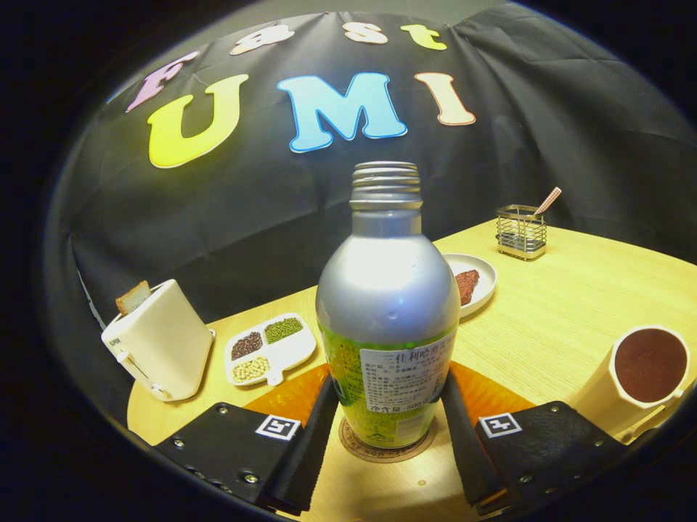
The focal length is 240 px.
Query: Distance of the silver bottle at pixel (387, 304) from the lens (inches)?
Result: 3.0 inches.
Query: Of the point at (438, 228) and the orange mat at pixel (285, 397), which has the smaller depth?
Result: The orange mat at pixel (285, 397) is the nearer one.
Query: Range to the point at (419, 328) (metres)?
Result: It's roughly 0.077 metres from the lens.
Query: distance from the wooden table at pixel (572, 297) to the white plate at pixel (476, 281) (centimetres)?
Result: Around 16.1 centimetres, point to point.
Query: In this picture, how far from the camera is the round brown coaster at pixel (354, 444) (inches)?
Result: Around 5.3 inches.
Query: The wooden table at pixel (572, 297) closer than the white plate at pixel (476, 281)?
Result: Yes.
